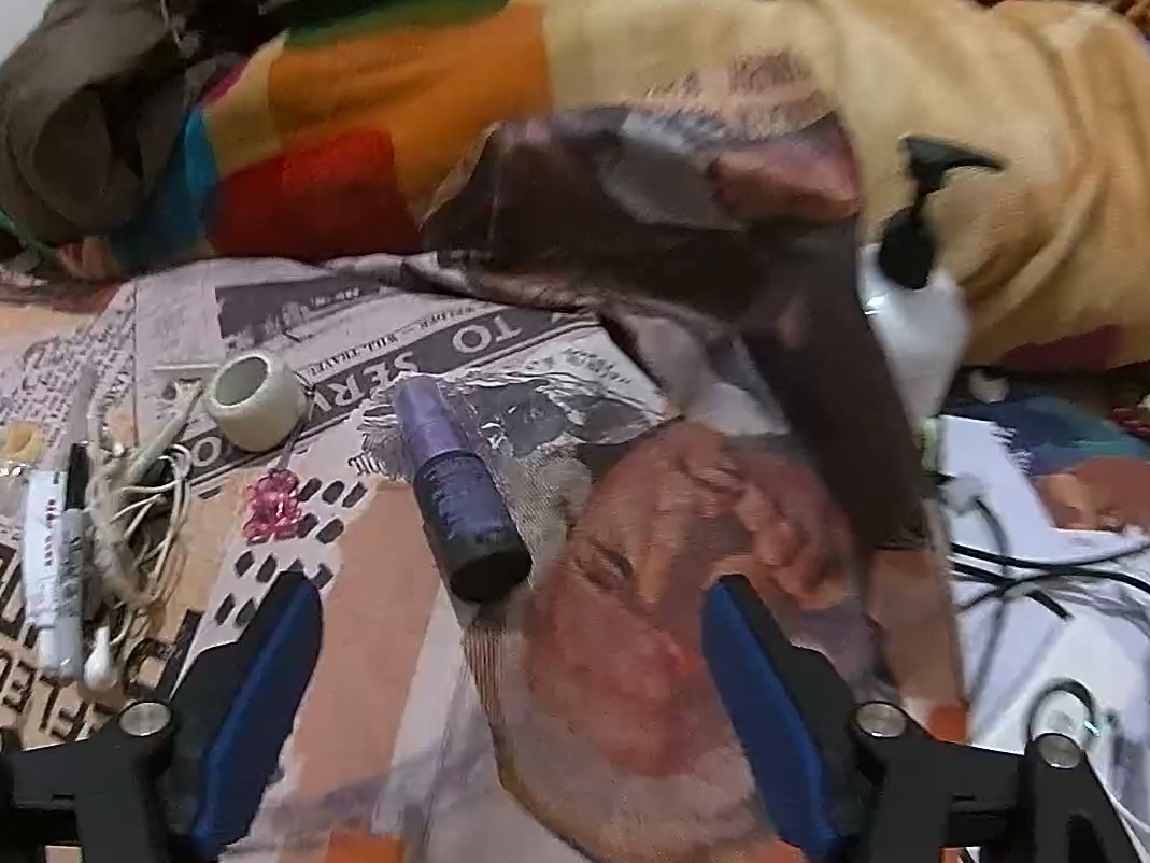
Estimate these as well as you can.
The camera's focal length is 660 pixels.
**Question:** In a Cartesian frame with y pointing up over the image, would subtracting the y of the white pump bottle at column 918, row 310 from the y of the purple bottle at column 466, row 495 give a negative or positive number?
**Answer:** negative

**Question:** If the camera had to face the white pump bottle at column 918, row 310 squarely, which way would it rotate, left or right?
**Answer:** right

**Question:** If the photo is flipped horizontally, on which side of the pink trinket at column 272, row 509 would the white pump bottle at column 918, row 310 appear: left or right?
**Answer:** left

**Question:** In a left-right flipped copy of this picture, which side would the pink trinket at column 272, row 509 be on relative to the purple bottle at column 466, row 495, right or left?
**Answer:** right

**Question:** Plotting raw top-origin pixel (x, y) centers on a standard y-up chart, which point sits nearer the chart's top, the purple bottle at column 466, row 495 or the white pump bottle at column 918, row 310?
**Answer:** the purple bottle

